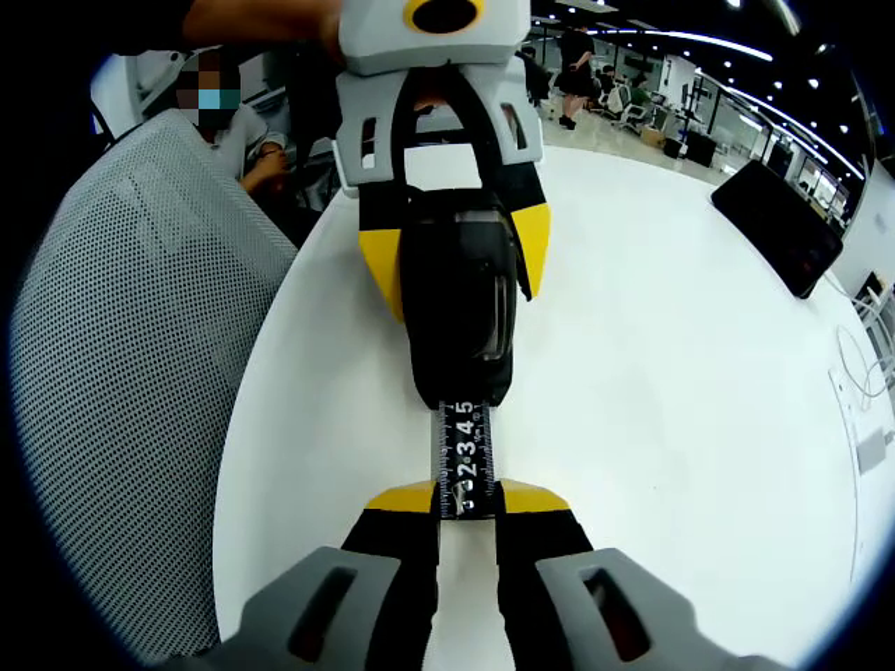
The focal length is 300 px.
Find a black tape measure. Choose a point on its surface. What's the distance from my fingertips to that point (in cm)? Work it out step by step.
Where the fingertips would meet: at (467, 478), depth ≈ 12.5 cm
Black tape measure: at (464, 436), depth ≈ 12.8 cm
Ahead = object depth - fingertip depth = 12.8 - 12.5 = 0.3 cm
Right of the fingertips ≈ -0.1 cm
Down from the fingertips ≈ -2.0 cm
Distance = sqrt(ahead^2 + right^2 + down^2) = sqrt(0.3^2 + (-0.1)^2 + (-2.0)^2) = 2.0 cm
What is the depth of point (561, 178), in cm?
30.5
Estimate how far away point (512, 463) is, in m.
0.129
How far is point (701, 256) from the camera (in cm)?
22.1
